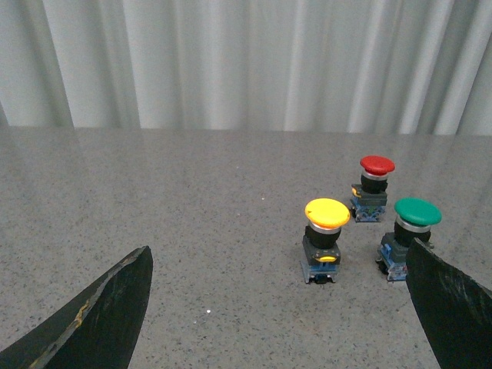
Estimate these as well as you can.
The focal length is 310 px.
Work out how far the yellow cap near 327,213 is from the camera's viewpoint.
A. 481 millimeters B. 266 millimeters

B

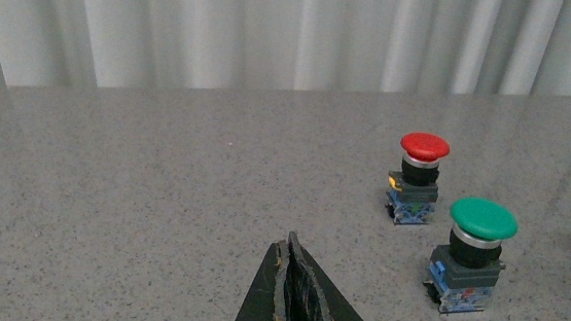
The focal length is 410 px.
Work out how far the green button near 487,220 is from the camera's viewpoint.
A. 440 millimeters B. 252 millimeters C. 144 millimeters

B

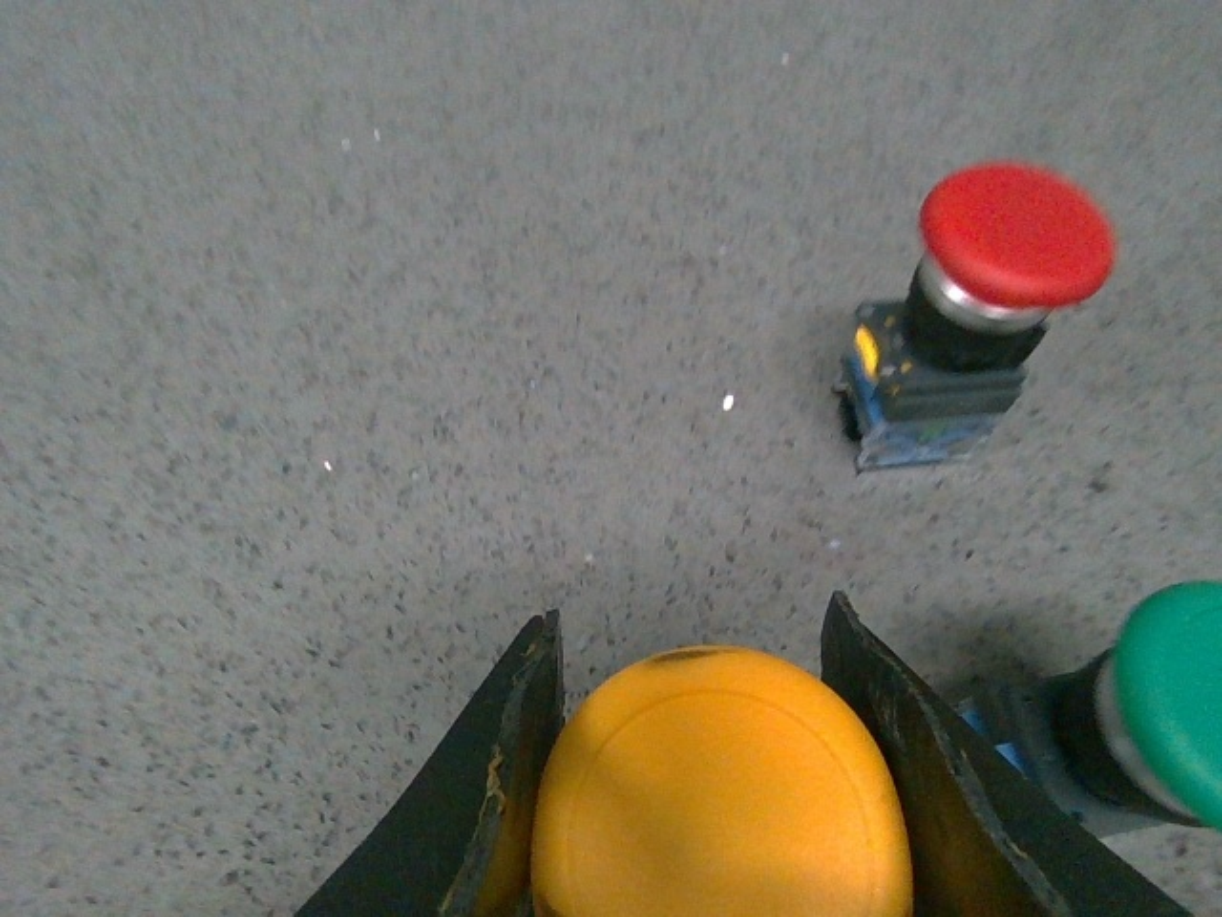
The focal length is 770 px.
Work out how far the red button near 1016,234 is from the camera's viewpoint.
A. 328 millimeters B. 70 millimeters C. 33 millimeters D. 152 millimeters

D

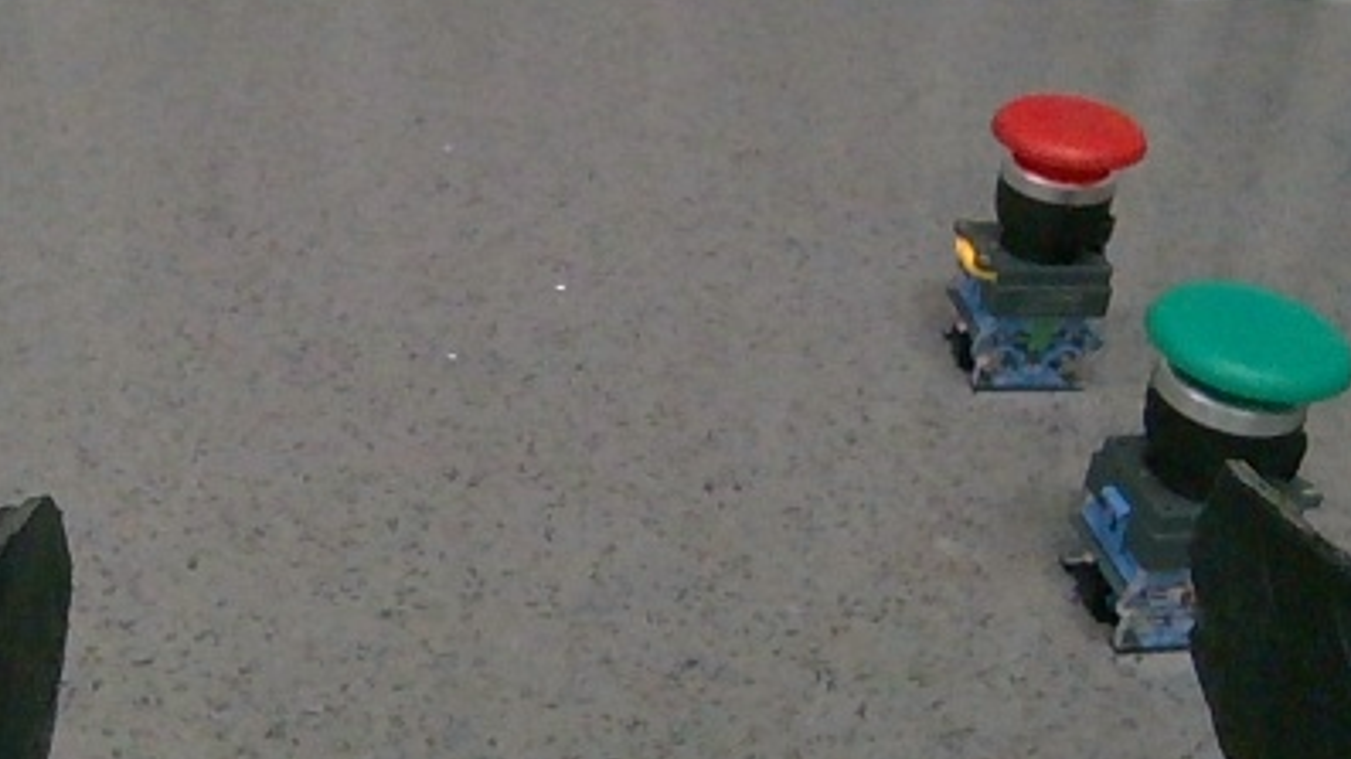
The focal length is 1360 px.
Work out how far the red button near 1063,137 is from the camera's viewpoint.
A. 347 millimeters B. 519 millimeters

A

